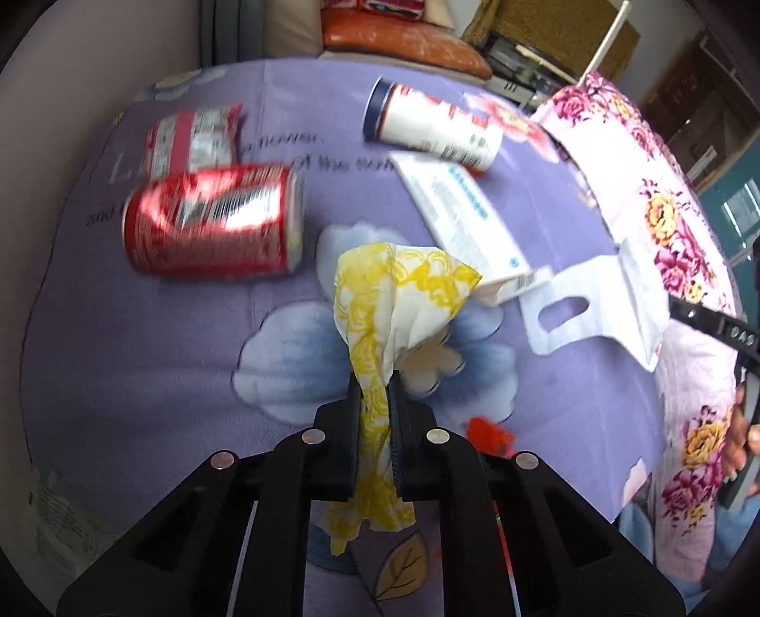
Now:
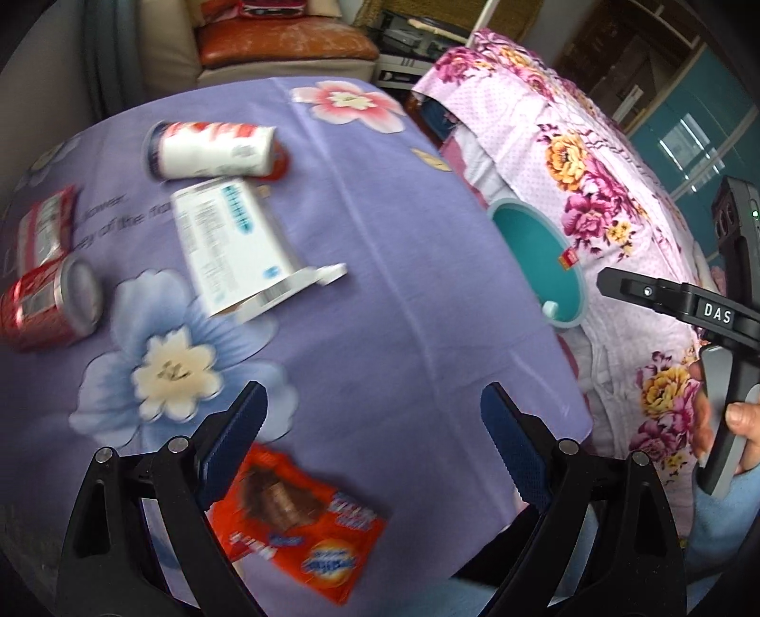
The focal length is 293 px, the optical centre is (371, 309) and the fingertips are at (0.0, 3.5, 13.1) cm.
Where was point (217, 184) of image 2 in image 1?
[436, 161]
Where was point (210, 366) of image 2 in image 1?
[444, 341]
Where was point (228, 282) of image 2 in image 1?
[479, 260]
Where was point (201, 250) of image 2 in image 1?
[445, 221]
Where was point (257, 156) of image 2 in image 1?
[488, 150]
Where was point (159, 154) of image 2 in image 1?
[387, 111]
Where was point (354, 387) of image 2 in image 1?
[555, 379]
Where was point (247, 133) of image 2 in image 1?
[483, 125]
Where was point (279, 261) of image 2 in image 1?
[518, 254]
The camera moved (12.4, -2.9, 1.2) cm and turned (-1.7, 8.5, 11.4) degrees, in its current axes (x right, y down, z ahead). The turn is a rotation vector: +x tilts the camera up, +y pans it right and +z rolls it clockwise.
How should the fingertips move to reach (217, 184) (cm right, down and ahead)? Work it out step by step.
In image 1: (436, 161)
Lens distortion: too large to triangulate
Estimated depth ~ 20.0 cm
Right of the camera ~ -12.7 cm
Down from the camera ~ -10.3 cm
From the fingertips = (right, down, depth) - fingertips = (-12.7, -10.3, 20.0) - (0.0, 3.5, 13.1) = (-12.7, -13.8, 6.9) cm
Between the fingers? no
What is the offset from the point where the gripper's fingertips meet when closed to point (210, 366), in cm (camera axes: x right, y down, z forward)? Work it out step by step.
In image 1: (444, 341)
Lens distortion: too large to triangulate
Estimated depth ~ 16.3 cm
Right of the camera ~ -10.2 cm
Down from the camera ~ 3.6 cm
From the fingertips = (right, down, depth) - fingertips = (-10.2, 3.6, 16.3) - (0.0, 3.5, 13.1) = (-10.2, 0.1, 3.2) cm
Between the fingers? no
